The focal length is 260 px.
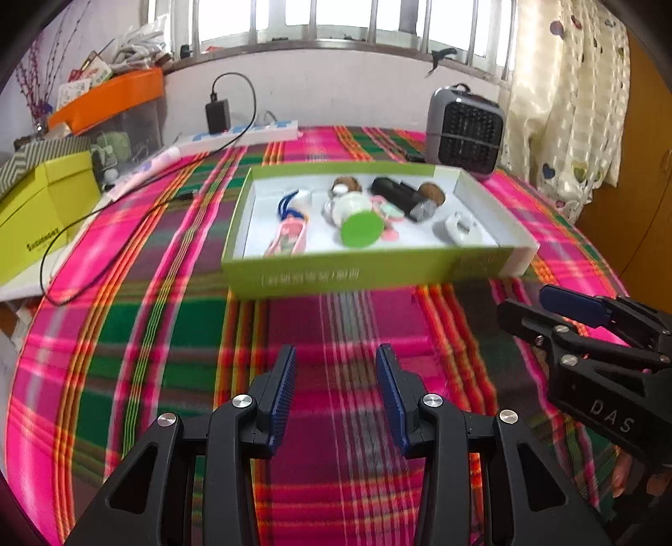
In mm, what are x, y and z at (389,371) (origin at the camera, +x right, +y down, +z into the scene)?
(21, 33, 96)

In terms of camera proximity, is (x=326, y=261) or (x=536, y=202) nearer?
(x=326, y=261)

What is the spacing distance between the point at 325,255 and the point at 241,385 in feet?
0.280

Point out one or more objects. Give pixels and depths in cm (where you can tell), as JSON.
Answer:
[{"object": "shallow green box", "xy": [370, 275], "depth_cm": 16.1}, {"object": "grey heater", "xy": [464, 127], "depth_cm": 26.6}, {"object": "blue cord", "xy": [283, 206]}, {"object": "black adapter", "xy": [219, 115], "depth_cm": 36.0}, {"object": "black charger", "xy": [402, 197], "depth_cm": 22.8}, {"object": "green-lidded jar", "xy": [359, 224], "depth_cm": 18.6}]

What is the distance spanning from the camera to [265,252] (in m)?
0.177

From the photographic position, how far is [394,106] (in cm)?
52.4

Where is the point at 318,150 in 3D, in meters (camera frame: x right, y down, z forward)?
(-0.028, -0.211, 0.365)

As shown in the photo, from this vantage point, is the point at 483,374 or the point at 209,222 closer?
the point at 483,374

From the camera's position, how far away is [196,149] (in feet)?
1.236

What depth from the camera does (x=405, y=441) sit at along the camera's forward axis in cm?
6.5

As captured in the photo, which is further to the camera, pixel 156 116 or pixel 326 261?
pixel 156 116

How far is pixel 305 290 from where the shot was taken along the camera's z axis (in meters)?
0.163

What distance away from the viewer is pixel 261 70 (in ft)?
1.386

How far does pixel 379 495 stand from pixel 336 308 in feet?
0.370

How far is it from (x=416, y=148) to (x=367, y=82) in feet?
0.818

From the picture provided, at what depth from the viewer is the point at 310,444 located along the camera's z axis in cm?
10.7

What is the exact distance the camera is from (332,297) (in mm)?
168

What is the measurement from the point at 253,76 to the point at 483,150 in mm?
515
